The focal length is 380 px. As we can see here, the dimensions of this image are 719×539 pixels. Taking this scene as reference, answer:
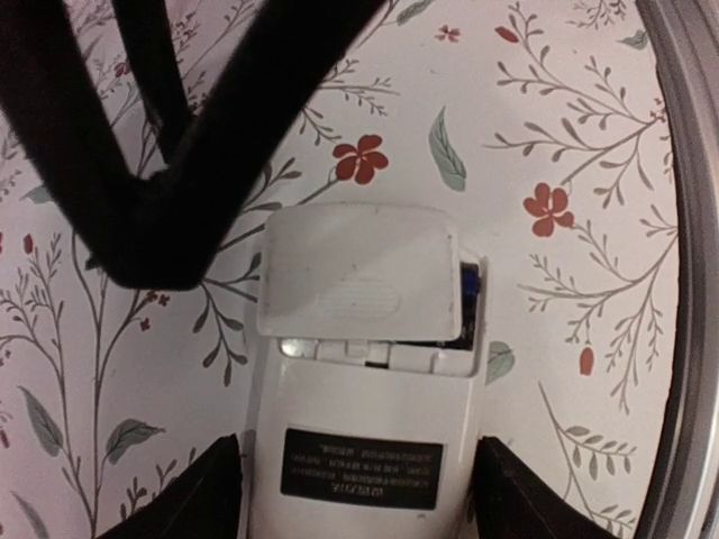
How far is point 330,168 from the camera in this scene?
11.8 centimetres

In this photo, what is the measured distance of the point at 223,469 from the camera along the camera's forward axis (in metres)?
0.081

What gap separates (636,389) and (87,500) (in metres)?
0.190

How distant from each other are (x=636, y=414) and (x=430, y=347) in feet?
0.257

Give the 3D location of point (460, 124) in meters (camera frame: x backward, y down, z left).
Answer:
(-0.121, -0.047, -0.035)

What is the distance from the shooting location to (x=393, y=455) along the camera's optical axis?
8.0 centimetres

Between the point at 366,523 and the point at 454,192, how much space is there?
0.314 feet

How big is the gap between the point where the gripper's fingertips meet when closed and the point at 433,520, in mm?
27

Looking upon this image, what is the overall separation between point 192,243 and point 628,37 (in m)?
0.206

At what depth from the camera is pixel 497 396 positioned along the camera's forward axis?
99mm

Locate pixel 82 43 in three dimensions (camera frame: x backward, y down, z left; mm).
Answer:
(-147, -120, 149)

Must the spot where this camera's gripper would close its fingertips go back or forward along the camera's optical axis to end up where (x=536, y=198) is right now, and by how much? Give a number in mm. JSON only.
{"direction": "forward", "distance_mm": 19}

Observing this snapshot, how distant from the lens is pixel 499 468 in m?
0.076

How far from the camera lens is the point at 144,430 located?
0.101m

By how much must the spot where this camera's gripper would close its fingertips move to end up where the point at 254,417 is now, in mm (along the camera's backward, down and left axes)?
(-7, -8, 29)

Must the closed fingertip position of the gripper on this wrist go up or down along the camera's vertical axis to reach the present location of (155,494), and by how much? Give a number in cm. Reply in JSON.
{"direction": "down", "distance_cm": 2.1}

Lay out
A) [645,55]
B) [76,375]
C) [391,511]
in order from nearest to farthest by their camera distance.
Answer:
[391,511], [76,375], [645,55]

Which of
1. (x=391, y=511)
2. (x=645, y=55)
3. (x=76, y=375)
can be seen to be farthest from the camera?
(x=645, y=55)

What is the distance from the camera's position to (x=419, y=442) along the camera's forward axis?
0.266 feet

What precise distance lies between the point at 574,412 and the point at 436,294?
60 mm

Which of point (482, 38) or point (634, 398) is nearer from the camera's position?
point (634, 398)

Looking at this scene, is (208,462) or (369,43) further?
(369,43)

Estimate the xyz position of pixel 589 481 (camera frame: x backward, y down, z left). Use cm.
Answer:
(-9.0, 6.7, -7.2)

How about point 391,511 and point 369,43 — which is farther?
point 369,43

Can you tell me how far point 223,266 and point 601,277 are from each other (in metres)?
0.119

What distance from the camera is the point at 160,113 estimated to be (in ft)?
0.263

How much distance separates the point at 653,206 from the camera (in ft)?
0.362
